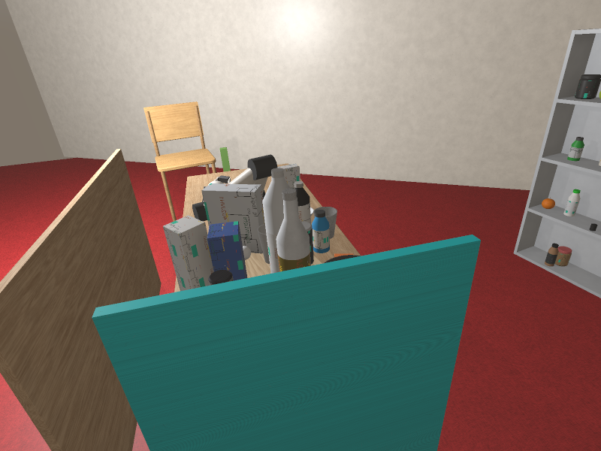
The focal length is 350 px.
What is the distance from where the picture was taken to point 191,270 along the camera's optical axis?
838 mm

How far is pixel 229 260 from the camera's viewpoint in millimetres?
832

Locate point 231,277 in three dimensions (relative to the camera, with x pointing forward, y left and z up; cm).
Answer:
(76.2, 15.3, -11.5)

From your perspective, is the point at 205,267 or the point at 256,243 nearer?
the point at 205,267

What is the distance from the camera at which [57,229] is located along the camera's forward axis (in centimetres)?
94.2

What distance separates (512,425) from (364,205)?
74.82 inches

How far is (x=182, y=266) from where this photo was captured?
0.841 meters

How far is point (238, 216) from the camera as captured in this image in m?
1.046

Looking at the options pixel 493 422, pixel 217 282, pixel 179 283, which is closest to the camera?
pixel 217 282

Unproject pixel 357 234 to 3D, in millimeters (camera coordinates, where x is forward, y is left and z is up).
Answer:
(2454, -401, -66)

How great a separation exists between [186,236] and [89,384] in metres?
0.561

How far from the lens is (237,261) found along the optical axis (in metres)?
0.836

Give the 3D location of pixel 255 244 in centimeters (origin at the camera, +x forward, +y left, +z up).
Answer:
(108.0, 14.2, -6.0)

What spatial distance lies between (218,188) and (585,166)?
1.766m

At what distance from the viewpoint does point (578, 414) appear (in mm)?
1222

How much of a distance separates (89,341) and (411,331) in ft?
3.045

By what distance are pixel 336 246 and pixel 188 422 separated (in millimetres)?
672

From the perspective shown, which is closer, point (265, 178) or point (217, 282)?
point (217, 282)

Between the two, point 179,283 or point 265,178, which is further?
point 265,178

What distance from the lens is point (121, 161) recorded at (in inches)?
65.56

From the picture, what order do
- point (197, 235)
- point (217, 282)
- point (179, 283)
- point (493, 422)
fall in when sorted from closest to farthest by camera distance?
point (217, 282)
point (197, 235)
point (179, 283)
point (493, 422)

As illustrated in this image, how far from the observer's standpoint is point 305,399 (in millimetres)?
609

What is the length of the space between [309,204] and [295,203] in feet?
1.400
